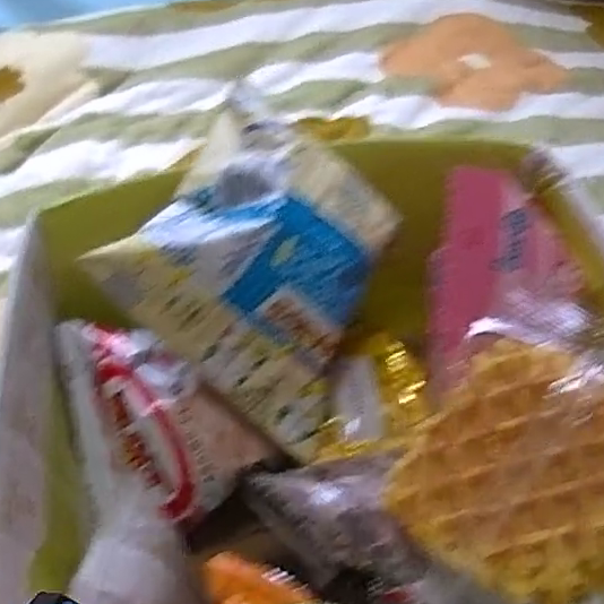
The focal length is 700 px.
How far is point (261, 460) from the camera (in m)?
0.27
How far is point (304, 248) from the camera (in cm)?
24.9
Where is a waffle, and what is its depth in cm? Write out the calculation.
Pixel: (529, 469)
Opposite edges: (471, 575), (585, 373)
Size in pixels = √((585 - 471)² + (575 - 373)²) = 232 px
Physical size ≈ 7.5 cm
Distance from the camera = focal length × physical size / size in pixels = 700 × 7.5 / 232 = 22.6 cm
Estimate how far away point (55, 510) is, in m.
0.24
